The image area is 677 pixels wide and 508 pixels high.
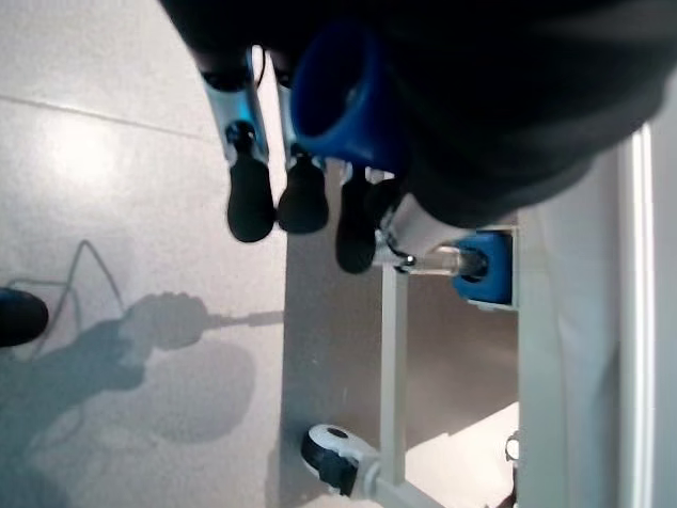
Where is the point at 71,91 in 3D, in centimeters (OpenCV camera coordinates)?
(-35.3, -21.5, 46.0)

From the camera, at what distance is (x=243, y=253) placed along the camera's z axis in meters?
0.583

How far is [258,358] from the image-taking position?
1.912 ft

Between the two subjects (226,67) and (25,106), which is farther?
(25,106)

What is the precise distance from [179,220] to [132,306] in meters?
0.144

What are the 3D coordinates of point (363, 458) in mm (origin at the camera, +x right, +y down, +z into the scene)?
(41, 338, 534)

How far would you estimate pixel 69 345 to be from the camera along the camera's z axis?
1.435ft

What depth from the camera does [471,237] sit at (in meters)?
0.273

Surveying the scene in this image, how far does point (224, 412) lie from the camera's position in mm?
543

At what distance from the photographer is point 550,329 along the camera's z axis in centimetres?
23.3

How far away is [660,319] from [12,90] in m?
0.675

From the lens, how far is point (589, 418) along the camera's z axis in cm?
19.5

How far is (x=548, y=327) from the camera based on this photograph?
0.771ft

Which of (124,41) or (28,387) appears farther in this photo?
(124,41)

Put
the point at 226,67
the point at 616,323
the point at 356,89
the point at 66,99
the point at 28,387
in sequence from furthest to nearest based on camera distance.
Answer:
the point at 66,99
the point at 28,387
the point at 616,323
the point at 226,67
the point at 356,89

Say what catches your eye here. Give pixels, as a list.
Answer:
- bed caster wheel (331, 456)
- crank shaft (446, 260)

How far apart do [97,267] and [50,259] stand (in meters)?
0.050

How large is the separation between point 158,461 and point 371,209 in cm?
55.7
